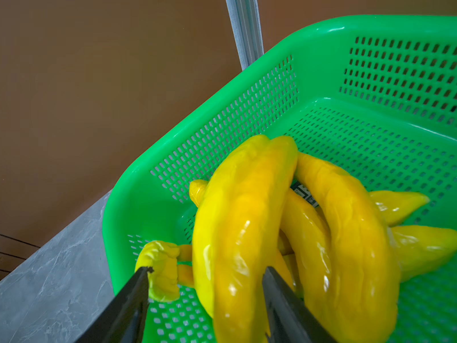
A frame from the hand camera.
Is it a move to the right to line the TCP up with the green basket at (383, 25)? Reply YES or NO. YES
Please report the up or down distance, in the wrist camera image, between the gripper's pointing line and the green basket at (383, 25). Looks like 0.124 metres up.
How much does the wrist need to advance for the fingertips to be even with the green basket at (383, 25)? About 0.191 metres, forward only.
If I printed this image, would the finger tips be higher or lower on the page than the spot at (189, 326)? In the image, the finger tips appear higher than the spot at (189, 326).
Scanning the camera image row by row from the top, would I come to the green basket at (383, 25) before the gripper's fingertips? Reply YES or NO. YES.
